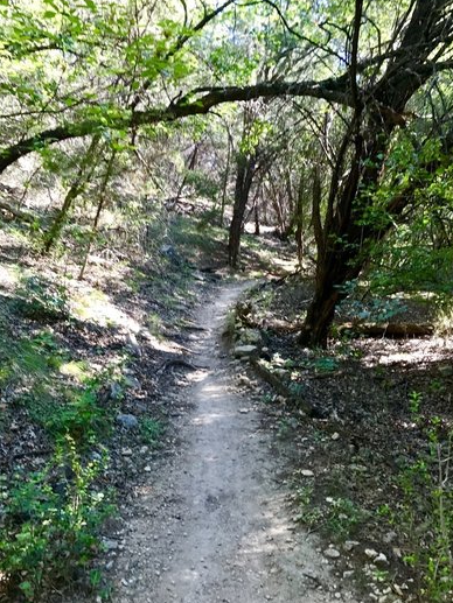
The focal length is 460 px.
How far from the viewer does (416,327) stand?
945 cm

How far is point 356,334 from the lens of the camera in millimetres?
9390

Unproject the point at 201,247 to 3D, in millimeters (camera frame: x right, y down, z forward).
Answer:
(-1164, -2491, 21206)

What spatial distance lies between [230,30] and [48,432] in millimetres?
9083

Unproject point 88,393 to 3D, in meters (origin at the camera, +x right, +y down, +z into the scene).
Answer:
(-1.64, 1.09, 5.43)

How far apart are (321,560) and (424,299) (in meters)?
3.71

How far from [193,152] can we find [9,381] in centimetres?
2398

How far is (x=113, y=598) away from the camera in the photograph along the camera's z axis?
329cm

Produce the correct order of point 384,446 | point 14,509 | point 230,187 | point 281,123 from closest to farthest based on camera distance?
point 14,509, point 384,446, point 281,123, point 230,187

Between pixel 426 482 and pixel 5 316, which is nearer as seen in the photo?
pixel 426 482

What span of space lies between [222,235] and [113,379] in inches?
725

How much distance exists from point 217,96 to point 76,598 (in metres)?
6.16

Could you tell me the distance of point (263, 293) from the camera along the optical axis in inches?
591

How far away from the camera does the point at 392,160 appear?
18.2 feet

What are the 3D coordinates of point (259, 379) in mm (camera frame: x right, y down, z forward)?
(554, 1302, 7682)

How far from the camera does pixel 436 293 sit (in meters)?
5.76

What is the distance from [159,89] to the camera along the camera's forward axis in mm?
9455

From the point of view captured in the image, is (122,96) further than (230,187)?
No

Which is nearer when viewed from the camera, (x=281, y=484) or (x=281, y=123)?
(x=281, y=484)

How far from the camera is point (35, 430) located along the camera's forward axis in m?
4.77

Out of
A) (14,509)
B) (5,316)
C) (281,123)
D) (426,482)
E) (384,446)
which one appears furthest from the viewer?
(281,123)

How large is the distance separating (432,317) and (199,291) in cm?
789

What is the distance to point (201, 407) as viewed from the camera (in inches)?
267
